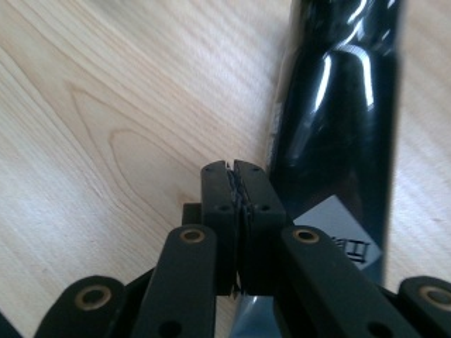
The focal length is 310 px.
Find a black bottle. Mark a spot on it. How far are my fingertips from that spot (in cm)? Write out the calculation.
Where the fingertips would meet: at (228, 186), depth ≈ 11.2 cm
Black bottle: at (330, 168), depth ≈ 10.4 cm
Ahead = object depth - fingertip depth = 10.4 - 11.2 = -0.8 cm
Right of the fingertips ≈ 3.4 cm
Down from the fingertips ≈ -0.7 cm
Straight-line distance = √(ahead² + right² + down²) = √((-0.8)² + 3.4² + (-0.7)²) = 3.6 cm
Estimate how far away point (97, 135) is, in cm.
14.1
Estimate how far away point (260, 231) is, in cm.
7.5
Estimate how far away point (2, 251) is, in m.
0.146
